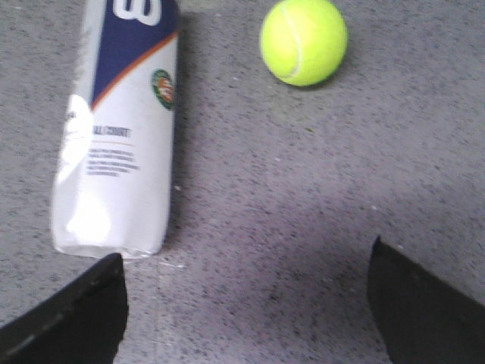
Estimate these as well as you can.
fingertips to the tennis ball at (304, 32), forward component along the gripper's axis only in centimetres? Leave out the unit. -> 19.0
left/right distance from the fingertips to the tennis ball at (304, 32)
Give it in centimetres. Leave out the unit. Positive means right. -> +4.2
